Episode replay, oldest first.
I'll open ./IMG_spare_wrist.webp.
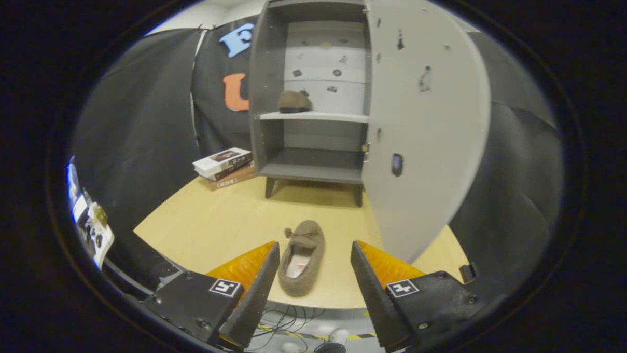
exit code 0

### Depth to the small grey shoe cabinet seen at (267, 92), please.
It's 51.6 cm away.

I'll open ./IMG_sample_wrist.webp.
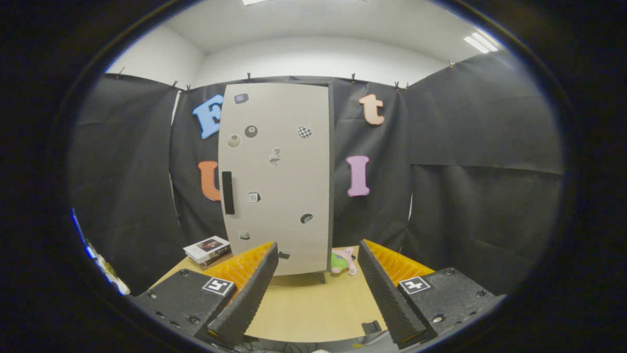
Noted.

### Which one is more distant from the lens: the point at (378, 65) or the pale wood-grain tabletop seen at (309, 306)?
The more distant is the point at (378, 65).

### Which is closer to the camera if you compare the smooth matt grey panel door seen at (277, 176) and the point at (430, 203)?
The smooth matt grey panel door seen at (277, 176) is closer to the camera.

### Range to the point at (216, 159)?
It's about 98.0 cm away.

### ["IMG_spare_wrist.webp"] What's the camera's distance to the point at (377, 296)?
The camera is 6.5 cm from the point at (377, 296).

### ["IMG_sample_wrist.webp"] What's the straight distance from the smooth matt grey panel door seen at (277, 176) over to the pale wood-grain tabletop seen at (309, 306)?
Just about 56.1 cm.

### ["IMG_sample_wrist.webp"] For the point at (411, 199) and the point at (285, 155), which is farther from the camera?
That would be the point at (411, 199).

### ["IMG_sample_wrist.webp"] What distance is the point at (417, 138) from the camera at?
Its depth is about 104.0 cm.

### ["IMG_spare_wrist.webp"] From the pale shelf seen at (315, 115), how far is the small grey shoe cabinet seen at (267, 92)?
Just about 22.8 cm.

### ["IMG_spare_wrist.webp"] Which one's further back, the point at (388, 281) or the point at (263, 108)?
That would be the point at (263, 108).

